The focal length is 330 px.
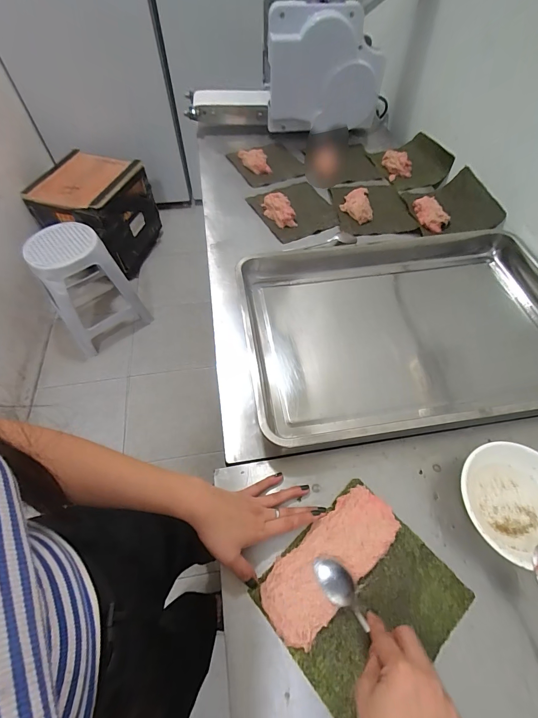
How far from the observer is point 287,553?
407 millimetres

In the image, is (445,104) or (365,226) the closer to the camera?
(365,226)

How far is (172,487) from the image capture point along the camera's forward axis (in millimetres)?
361

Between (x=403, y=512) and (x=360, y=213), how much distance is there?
629 millimetres

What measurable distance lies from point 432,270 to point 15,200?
5.668ft

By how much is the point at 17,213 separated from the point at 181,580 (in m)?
1.644

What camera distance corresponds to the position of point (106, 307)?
165.3 cm

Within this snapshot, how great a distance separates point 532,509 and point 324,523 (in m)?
0.273

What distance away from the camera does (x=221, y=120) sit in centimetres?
96.2

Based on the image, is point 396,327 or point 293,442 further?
point 396,327

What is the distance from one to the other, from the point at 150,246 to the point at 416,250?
1.485 m

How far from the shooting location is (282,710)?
339mm

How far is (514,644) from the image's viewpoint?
0.366 meters

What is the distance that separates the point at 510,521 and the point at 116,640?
468mm

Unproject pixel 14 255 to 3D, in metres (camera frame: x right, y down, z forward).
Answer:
(-1.146, -0.467, 1.471)

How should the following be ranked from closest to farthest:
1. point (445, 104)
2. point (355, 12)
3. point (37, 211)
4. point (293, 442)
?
1. point (293, 442)
2. point (355, 12)
3. point (445, 104)
4. point (37, 211)

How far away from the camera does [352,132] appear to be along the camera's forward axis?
37.93 inches

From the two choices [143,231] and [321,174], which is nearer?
[321,174]

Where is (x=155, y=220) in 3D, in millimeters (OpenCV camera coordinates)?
(-620, -759, 1787)

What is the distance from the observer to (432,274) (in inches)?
27.08

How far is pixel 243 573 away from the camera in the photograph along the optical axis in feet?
1.236

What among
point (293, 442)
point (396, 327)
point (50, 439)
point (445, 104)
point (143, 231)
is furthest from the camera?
point (143, 231)

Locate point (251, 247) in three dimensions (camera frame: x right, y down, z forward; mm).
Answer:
(-37, -242, 705)
